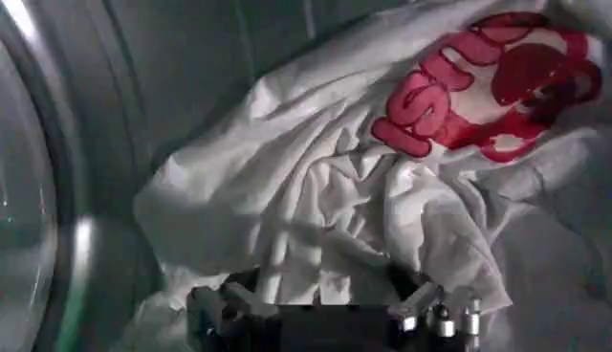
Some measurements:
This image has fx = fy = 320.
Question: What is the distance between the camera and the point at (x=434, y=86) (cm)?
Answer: Roughly 16.1 cm.

